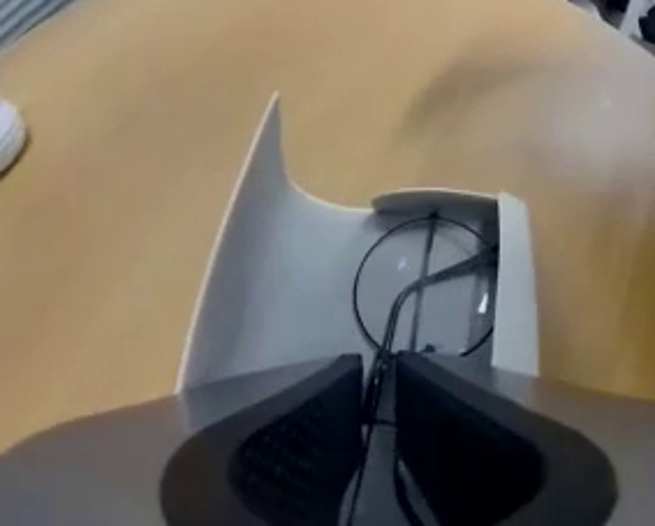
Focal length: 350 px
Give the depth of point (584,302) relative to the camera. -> 11.2 cm
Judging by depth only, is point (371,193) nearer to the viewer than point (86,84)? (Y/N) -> Y
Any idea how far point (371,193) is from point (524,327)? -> 8.3 cm
